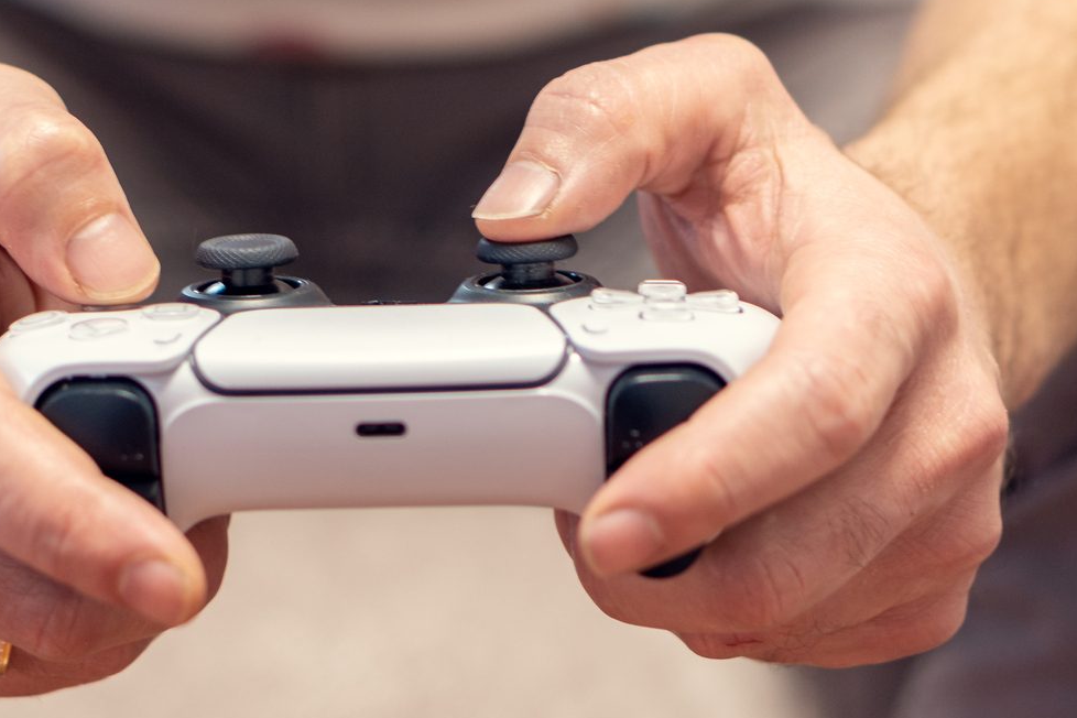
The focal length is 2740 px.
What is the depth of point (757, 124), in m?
0.60
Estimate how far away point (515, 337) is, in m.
0.53
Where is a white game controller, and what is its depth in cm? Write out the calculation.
Location: (381, 382)
Edge pixels: (23, 396), (759, 355)
Span in pixels = √((759 − 23)² + (396 − 355)²) = 737 px
Actual span ≈ 14.2 cm
Depth = focal length × actual span ÷ span in pixels = 2740 × 14.2 ÷ 737 = 52.8 cm
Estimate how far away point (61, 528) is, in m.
0.50
